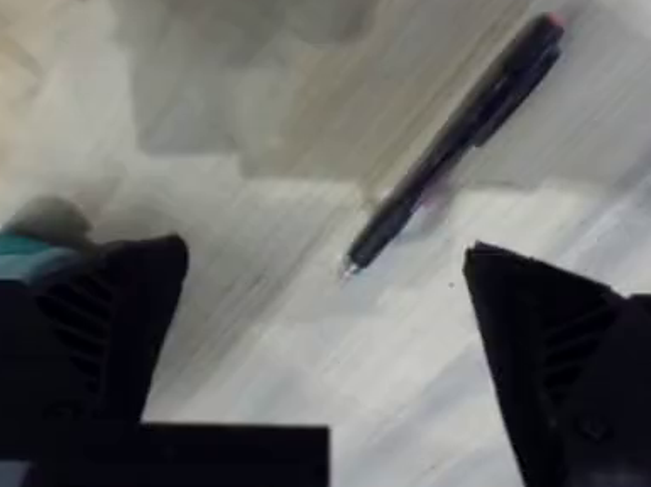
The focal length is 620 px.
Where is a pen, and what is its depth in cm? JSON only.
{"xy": [525, 61], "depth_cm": 23.2}
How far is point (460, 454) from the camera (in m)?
0.353
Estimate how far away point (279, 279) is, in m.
0.296
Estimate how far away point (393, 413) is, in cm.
33.8
